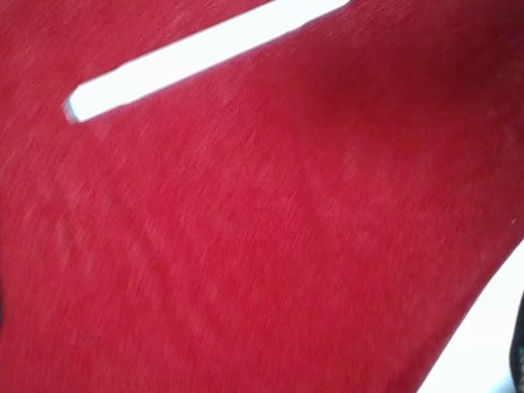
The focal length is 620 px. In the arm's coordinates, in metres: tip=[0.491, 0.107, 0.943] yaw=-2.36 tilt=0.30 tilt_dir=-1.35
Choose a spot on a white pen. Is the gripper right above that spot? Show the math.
White pen: pixel (153, 71)
Where the gripper would land: (166, 180)
Gap right in the picture ~ -0.006 m
Gap up in the picture ~ 0.057 m
Picture right, in the arm's axes = (cos(yaw), sin(yaw)) = (cos(-2.36), sin(-2.36)) = (-0.710, -0.704)
Picture up, in the arm's axes = (-sin(yaw), cos(yaw)) = (0.704, -0.710)
Move = gap right * picture right + gap up * picture up = -0.006 * (-0.710, -0.704) + 0.057 * (0.704, -0.710) = (0.044, -0.036) m
Target = tip + move = (0.491, 0.107) + (0.044, -0.036) = (0.535, 0.071) m
Distance to move = sqrt(0.044**2 + (-0.036)**2) = 0.057 m
Lined up (within 0.02 m)? 0.057 >= 0.02, so no
